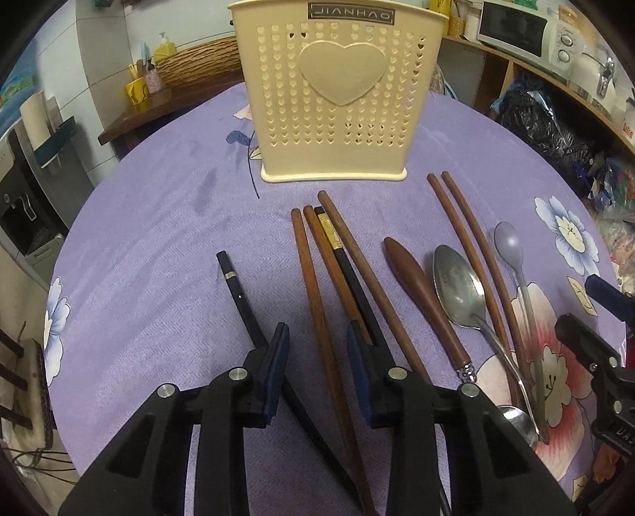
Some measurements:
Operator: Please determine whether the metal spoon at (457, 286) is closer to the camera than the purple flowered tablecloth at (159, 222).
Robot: Yep
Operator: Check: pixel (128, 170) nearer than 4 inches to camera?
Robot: Nope
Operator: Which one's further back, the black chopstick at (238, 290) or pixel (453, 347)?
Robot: black chopstick at (238, 290)
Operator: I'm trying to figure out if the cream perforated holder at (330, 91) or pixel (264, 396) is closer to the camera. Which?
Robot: pixel (264, 396)
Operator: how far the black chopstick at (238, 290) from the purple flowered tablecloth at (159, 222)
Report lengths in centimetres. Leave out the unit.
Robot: 11.0
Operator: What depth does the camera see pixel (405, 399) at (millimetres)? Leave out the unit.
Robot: 63
